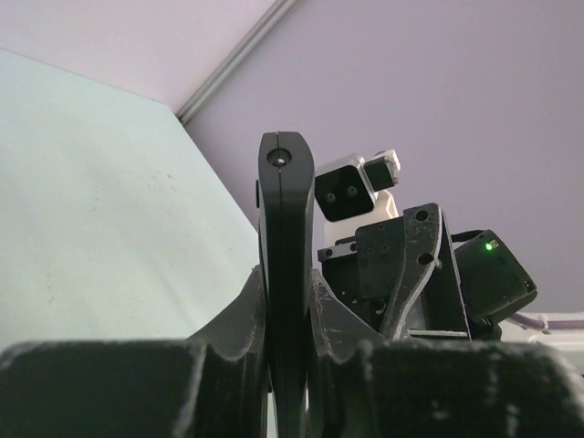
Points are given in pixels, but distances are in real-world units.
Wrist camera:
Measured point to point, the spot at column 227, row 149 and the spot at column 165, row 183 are 0.280 m apart.
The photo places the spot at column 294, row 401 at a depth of 0.111 m.
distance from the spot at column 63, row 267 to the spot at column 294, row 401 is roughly 0.368 m
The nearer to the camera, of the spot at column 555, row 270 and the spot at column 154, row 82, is the spot at column 555, row 270.
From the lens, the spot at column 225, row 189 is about 0.816 m away.
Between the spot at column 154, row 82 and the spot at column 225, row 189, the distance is 0.275 m.
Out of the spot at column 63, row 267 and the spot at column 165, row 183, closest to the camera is the spot at column 63, row 267.
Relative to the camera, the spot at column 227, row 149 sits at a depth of 0.885 m.
